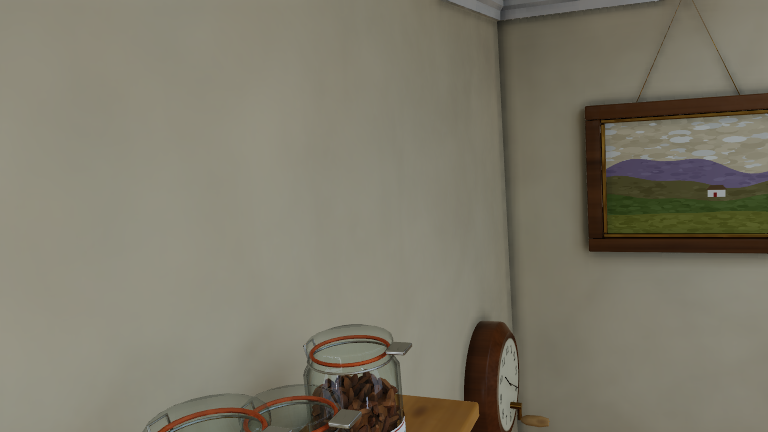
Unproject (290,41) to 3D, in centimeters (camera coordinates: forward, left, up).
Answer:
(83.4, 11.7, 21.8)

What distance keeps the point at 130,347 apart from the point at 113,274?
68 millimetres

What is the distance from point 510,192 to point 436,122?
639 mm

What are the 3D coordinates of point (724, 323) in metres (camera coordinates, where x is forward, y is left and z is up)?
(1.775, -0.905, -0.286)

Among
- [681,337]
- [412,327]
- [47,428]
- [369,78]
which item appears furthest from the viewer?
[681,337]

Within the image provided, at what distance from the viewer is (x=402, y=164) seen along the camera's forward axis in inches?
46.59

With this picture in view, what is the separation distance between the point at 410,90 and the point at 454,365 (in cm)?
61.3

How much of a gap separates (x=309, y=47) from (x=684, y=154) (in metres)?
1.220

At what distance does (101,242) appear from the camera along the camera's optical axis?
55.2 cm

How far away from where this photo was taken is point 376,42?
3.551 feet

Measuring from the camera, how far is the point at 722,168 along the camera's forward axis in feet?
5.572

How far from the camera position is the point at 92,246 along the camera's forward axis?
54.4cm

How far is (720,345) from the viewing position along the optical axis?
5.868 feet

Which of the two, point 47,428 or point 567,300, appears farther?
point 567,300

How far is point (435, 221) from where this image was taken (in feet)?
4.425

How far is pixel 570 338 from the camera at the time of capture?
1.942 metres

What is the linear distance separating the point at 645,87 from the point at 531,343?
0.795 m

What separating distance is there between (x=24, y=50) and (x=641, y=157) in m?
1.591

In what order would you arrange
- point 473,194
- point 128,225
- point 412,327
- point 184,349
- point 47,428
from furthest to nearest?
point 473,194, point 412,327, point 184,349, point 128,225, point 47,428

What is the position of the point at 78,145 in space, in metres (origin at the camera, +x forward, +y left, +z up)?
(0.532, 0.243, 0.056)

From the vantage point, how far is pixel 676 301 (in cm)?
181.1

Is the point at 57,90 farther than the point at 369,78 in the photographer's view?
No

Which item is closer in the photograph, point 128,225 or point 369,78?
point 128,225
